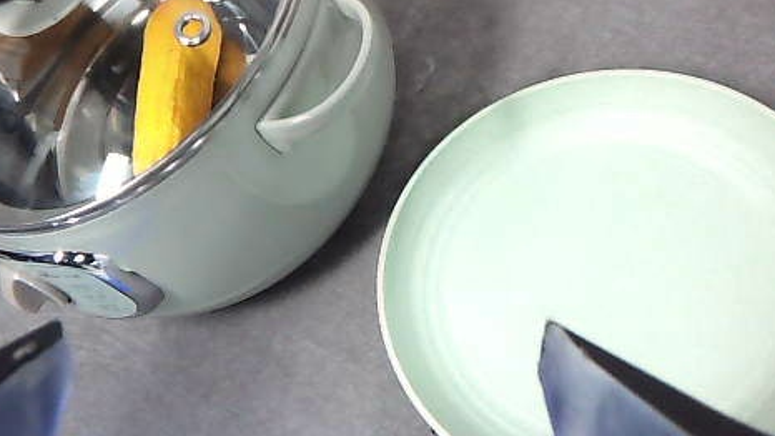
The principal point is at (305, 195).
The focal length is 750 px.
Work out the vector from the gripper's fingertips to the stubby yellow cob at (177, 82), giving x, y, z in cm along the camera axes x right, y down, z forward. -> (-6.9, -8.7, 27.0)
